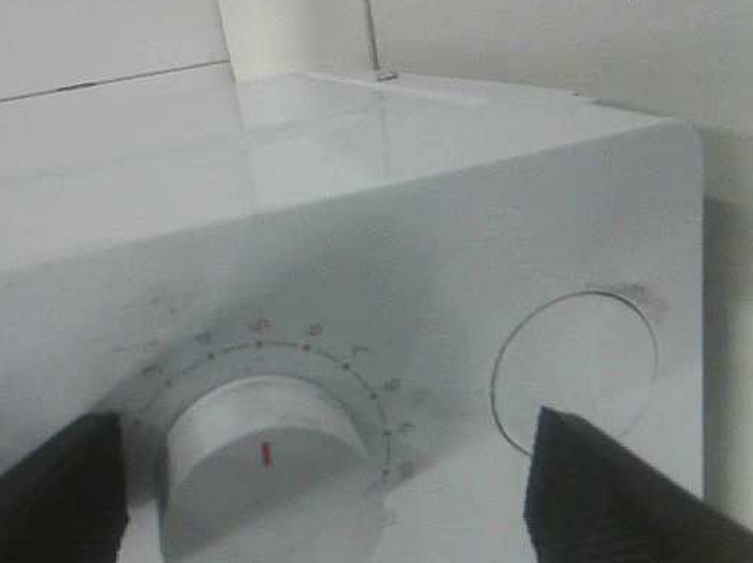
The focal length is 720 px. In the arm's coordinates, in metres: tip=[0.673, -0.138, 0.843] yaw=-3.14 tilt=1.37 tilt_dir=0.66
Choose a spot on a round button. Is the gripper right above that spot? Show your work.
Round button: pixel (274, 504)
Spot straight below the gripper: (323, 467)
Error right in the image ≈ 0.004 m
Error up in the image ≈ 0.002 m
Image right, in the arm's axes = (cos(yaw), sin(yaw)) = (cos(-3.14), sin(-3.14)) = (-1.000, -0.002)
Image up, in the arm's axes = (-sin(yaw), cos(yaw)) = (0.002, -1.000)
Move = error right * image right + error up * image up = 0.004 * (-1.000, -0.002) + 0.002 * (0.002, -1.000) = (-0.004, -0.002) m
Target = tip + move = (0.673, -0.138) + (-0.004, -0.002) = (0.669, -0.140) m
Distance to move = sqrt((-0.004)^2 + (-0.002)^2) = 0.004 m
Lined up (within 0.02 m)? 0.004 < 0.02, so yes
